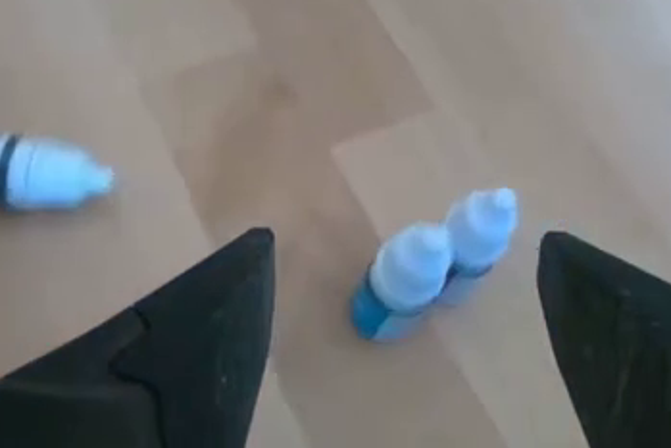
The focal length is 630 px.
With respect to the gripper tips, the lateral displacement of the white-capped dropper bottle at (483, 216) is 24 mm to the right.
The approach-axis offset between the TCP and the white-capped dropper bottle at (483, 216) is 56 mm.
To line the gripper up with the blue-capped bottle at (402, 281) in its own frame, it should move 1 mm to the right and 27 mm down.
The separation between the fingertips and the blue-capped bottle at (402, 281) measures 49 mm.
